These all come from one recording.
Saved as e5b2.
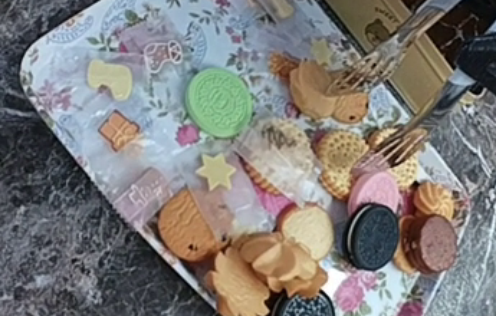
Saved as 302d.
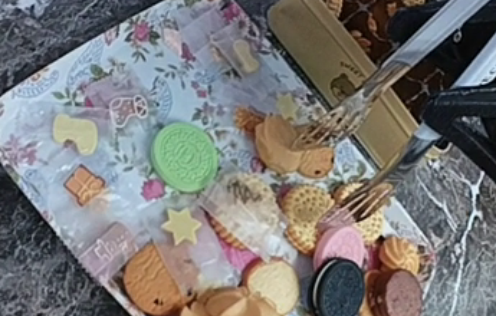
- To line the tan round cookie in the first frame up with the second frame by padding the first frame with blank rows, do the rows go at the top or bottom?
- top
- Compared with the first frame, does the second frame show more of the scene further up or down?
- up
